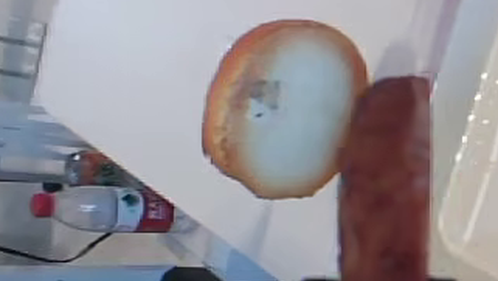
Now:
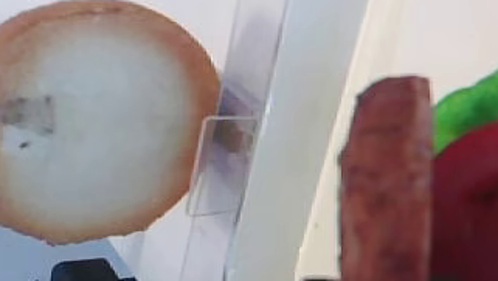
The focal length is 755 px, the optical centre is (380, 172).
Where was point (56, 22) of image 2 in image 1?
[288, 31]
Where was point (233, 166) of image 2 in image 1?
hidden
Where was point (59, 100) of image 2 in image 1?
[283, 85]
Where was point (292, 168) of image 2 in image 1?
[444, 134]
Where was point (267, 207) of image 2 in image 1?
hidden
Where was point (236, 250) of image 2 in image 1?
hidden
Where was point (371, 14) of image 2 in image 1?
out of view
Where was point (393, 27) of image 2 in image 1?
out of view
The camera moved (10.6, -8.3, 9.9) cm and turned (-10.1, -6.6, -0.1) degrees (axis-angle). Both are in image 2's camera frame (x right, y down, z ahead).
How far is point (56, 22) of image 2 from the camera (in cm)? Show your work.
In image 1: (288, 31)
Lens distortion: small
Without the rotation = (288, 31) rotated by (10.1, 6.6, 0.1) degrees = (374, -112)
Parallax in x = 374 - 56 = 318 px
Pixels from centre = 374 - 380 = -6 px
Depth = (focal length × move right - pixels from centre × move ahead) / parallax = (755 × 10.6 - (-6) × 9.9) / 318 = (8003 - (-59.4)) / 318 = 8062.4 / 318 = 25.4 cm
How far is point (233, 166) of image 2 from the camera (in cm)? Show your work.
In image 1: hidden, so can't triangulate
Estimated depth ≈ 28.8 cm
